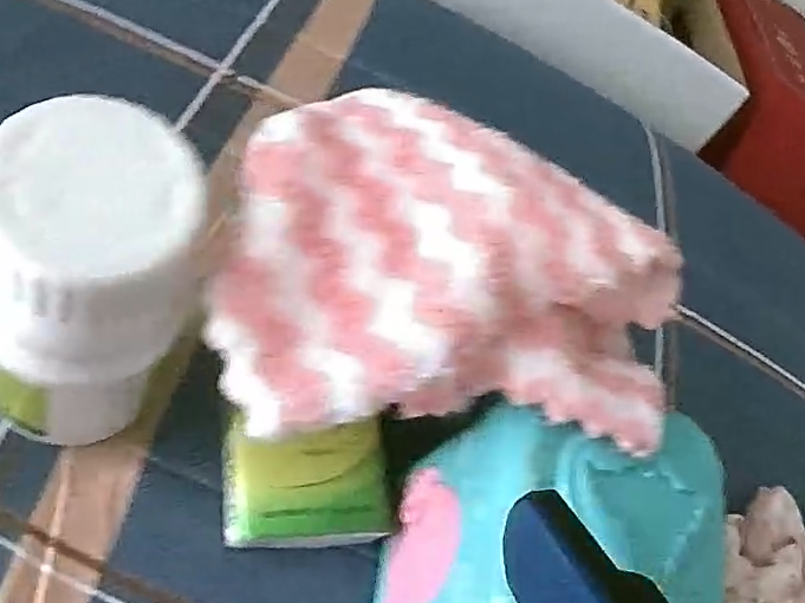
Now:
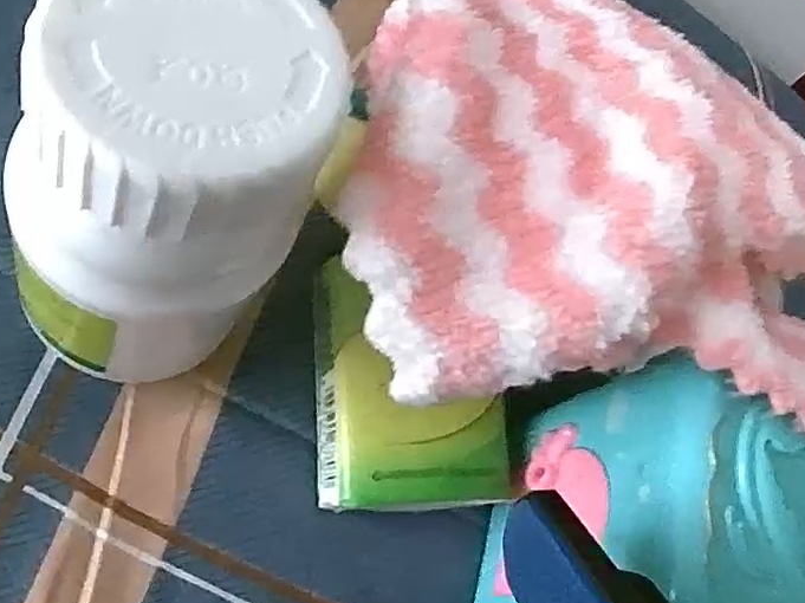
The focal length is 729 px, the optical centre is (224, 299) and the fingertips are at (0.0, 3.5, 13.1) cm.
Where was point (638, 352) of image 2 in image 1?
[455, 394]
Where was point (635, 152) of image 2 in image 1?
[440, 236]
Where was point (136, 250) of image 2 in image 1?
[55, 333]
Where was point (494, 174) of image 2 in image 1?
[321, 263]
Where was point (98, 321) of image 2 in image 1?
[32, 390]
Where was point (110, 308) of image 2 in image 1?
[39, 378]
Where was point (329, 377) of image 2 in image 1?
[230, 437]
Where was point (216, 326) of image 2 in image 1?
[127, 395]
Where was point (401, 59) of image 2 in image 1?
[249, 182]
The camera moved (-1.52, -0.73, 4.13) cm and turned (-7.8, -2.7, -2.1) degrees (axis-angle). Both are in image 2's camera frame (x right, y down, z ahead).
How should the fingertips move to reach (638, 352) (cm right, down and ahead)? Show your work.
Match in image 1: (455, 394)
Lens distortion: too large to triangulate
Estimated depth ≈ 11.9 cm
Right of the camera ≈ 7.7 cm
Down from the camera ≈ 1.0 cm
From the fingertips = (right, down, depth) − fingertips = (7.7, 1.0, 11.9) − (0.0, 3.5, 13.1) = (7.7, -2.5, -1.2) cm
Would the fingertips close on that exact spot? no
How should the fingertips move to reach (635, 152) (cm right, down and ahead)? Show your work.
Match in image 1: (440, 236)
Lens distortion: too large to triangulate
Estimated depth ≈ 11.0 cm
Right of the camera ≈ 7.1 cm
Down from the camera ≈ -2.6 cm
From the fingertips = (right, down, depth) − fingertips = (7.1, -2.6, 11.0) − (0.0, 3.5, 13.1) = (7.1, -6.1, -2.1) cm
Would the fingertips close on that exact spot? no
